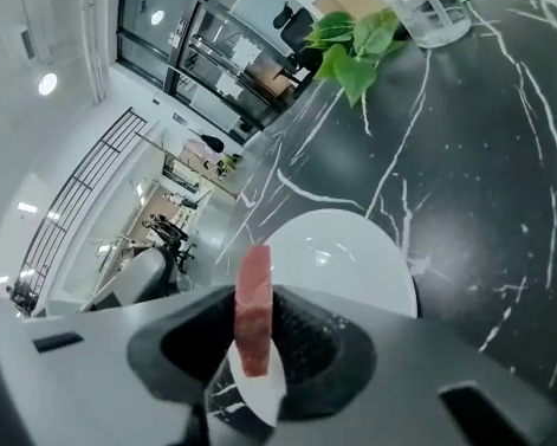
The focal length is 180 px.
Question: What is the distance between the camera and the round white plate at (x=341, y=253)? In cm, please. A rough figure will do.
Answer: about 12 cm

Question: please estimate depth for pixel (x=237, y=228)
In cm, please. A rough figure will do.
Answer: about 31 cm

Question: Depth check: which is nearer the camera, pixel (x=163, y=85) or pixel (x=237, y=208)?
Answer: pixel (x=237, y=208)

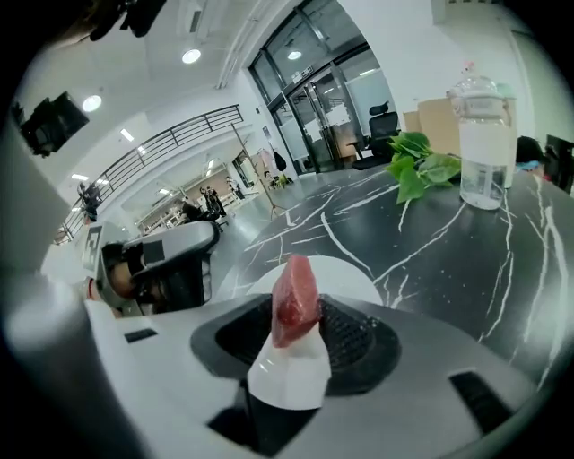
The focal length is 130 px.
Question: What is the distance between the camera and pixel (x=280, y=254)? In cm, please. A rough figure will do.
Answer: about 23 cm

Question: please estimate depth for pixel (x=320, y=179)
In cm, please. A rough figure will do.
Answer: about 343 cm

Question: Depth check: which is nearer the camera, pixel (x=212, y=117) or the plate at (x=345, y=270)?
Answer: the plate at (x=345, y=270)

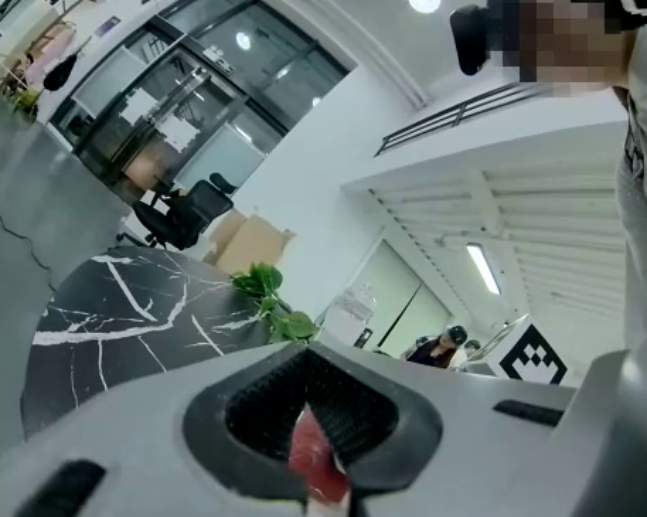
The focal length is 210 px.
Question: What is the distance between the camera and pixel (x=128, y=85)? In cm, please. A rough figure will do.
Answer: about 193 cm

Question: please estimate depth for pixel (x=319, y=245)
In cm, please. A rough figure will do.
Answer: about 341 cm

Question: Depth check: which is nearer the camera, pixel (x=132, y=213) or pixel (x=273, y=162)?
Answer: pixel (x=132, y=213)

